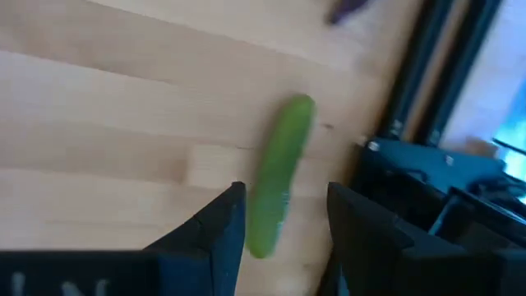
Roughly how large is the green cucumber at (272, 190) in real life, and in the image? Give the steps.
Physical span ~ 16.1 cm
Endpoints: (254, 255), (299, 95)
Apparent span = sqrt((299 - 254)**2 + (255 - 95)**2) = 166 px
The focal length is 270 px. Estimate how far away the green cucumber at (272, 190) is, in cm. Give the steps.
Distance from the camera = focal length * physical span / apparent span = 270 * 16.1 / 166 = 26.2 cm
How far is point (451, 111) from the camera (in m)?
0.28
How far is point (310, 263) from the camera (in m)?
0.33
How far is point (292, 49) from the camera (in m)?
0.24
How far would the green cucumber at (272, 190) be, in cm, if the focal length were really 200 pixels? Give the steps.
Distance from the camera = focal length * physical span / apparent span = 200 * 16.1 / 166 = 19.4 cm
